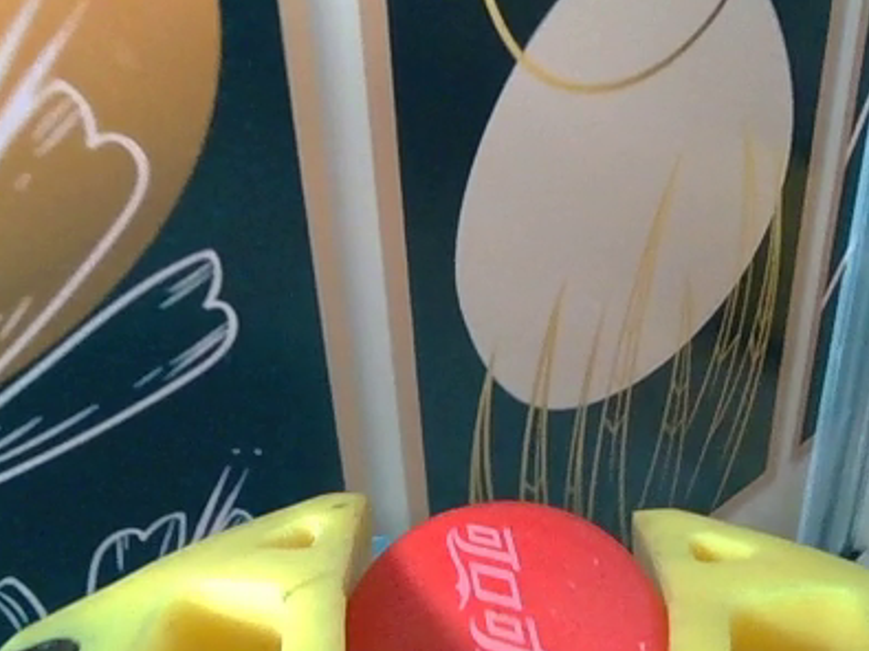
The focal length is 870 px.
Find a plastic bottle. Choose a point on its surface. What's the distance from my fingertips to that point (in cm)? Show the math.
Where the fingertips would meet: at (486, 548), depth: about 9.4 cm
Plastic bottle: at (504, 634), depth: about 6.6 cm
Forward = object depth - fingertip depth = 6.6 - 9.4 = -2.8 cm
Right of the fingertips: about 0.1 cm
Down from the fingertips: about -0.3 cm
Distance = sqrt(forward^2 + right^2 + down^2) = sqrt((-2.8)^2 + 0.1^2 + (-0.3)^2) = 2.8 cm
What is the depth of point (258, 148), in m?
0.300
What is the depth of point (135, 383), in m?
0.300
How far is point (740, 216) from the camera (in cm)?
52.1
